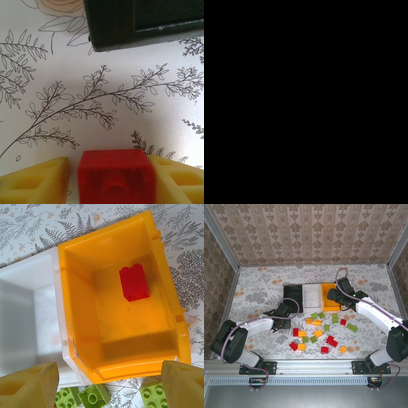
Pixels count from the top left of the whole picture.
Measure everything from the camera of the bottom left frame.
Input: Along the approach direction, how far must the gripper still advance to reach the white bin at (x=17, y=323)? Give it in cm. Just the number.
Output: 15.5
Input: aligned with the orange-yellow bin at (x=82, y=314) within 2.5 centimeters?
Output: No.
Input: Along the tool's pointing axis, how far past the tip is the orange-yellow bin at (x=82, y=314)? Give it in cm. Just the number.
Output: 11.5
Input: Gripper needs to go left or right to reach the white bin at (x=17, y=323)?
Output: left
